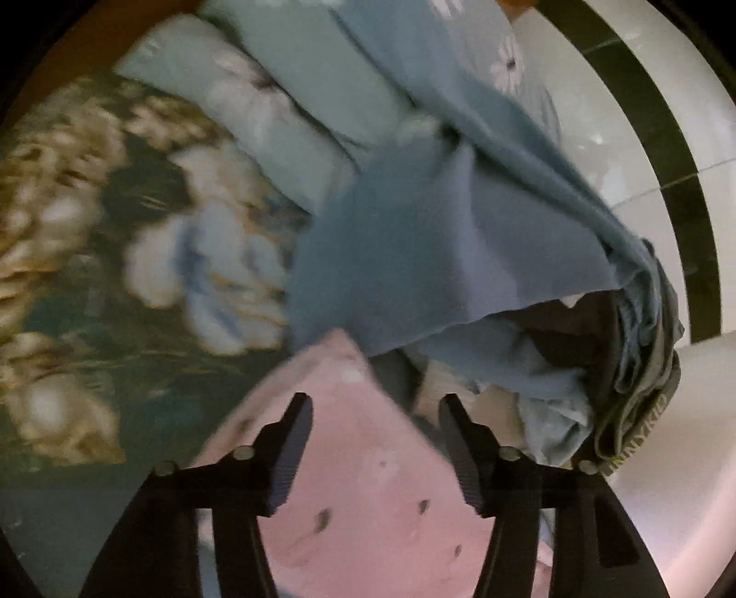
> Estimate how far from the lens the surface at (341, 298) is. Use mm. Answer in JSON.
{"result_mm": 180}
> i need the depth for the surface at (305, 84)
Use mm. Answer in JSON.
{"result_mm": 162}
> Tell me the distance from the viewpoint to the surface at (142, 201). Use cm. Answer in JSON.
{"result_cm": 14.8}
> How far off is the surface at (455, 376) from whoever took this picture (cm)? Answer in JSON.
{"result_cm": 23.8}
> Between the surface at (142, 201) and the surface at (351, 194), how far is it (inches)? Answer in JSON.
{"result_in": 6.4}
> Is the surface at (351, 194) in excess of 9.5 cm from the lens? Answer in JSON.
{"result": true}
